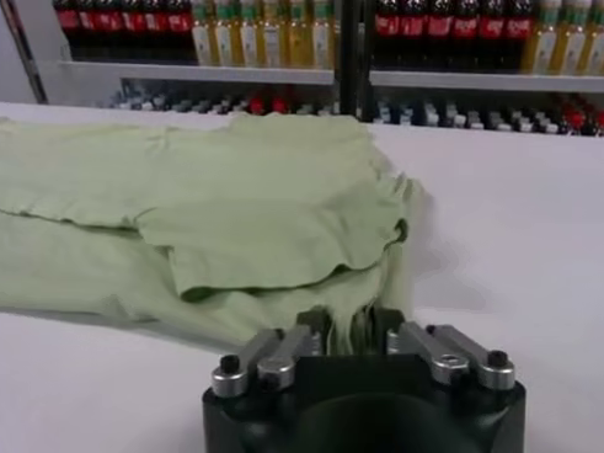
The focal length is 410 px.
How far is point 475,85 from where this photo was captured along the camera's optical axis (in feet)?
3.641

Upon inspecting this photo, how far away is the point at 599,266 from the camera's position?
0.277 m

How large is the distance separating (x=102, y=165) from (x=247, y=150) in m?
0.152

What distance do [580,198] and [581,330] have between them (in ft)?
0.592

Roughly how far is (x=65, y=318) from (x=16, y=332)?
25mm

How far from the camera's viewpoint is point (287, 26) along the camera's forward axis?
3.878ft

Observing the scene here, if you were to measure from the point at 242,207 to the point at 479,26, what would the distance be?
1.032 m

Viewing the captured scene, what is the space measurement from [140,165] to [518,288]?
38.0 cm

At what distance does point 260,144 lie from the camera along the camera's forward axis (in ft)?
1.544

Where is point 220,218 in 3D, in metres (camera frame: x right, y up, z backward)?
(-0.064, 0.006, -0.335)

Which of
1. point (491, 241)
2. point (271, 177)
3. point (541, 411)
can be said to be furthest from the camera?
point (271, 177)

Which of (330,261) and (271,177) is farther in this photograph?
(271,177)

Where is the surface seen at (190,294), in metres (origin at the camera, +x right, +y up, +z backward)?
(-0.070, -0.043, -0.263)

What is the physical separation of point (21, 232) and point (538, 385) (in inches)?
15.12

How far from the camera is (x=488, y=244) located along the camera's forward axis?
304 millimetres

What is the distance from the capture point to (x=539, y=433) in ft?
0.585

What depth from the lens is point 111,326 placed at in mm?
253

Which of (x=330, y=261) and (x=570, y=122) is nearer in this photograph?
(x=330, y=261)

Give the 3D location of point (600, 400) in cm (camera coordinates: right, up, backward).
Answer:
(15.1, -8.8, -19.0)

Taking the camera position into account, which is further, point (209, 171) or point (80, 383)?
point (209, 171)

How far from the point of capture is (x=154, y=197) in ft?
1.254

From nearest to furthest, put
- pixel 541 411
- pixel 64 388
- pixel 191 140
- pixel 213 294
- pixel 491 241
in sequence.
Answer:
pixel 541 411 → pixel 64 388 → pixel 213 294 → pixel 491 241 → pixel 191 140

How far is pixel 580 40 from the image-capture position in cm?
101.5
